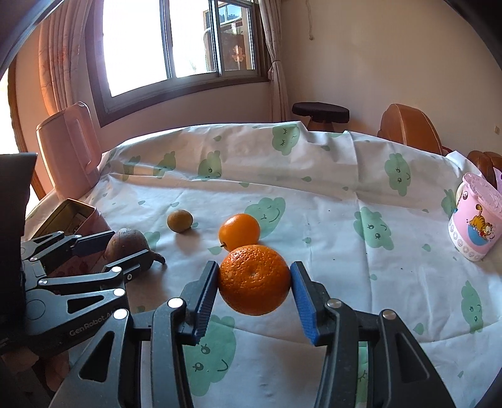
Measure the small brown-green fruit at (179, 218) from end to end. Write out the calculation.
True span ≈ 2.5 cm
Edges: (175, 210), (185, 231)
Span in pixels = √((185 - 175)² + (231 - 210)²) = 23 px
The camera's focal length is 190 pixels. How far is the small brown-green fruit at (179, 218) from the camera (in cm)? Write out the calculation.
Depth = focal length × true span / span in pixels = 190 × 2.5 / 23 = 20.7 cm
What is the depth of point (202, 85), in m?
1.233
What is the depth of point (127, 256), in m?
0.132
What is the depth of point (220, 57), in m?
1.274
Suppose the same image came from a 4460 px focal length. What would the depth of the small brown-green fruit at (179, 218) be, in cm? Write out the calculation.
Depth = focal length × true span / span in pixels = 4460 × 2.5 / 23 = 484.8 cm
